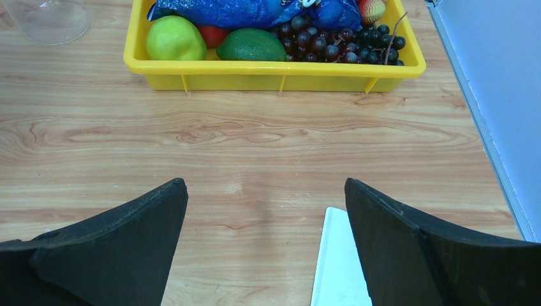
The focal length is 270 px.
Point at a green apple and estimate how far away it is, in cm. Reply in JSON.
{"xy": [175, 43], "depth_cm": 31.4}
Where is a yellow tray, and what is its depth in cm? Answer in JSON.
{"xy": [209, 74], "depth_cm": 33.4}
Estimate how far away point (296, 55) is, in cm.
37.0
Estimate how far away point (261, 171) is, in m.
0.332
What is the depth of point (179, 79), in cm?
33.6
